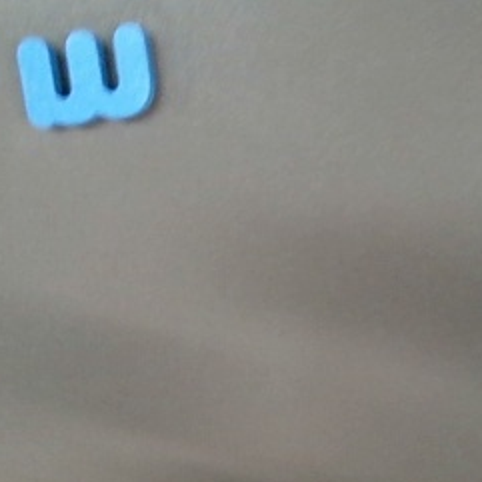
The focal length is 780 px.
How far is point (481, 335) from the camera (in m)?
0.229
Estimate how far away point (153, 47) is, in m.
0.218
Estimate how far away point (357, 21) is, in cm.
21.1
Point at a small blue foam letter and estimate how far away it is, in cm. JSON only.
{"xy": [61, 99], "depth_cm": 21.7}
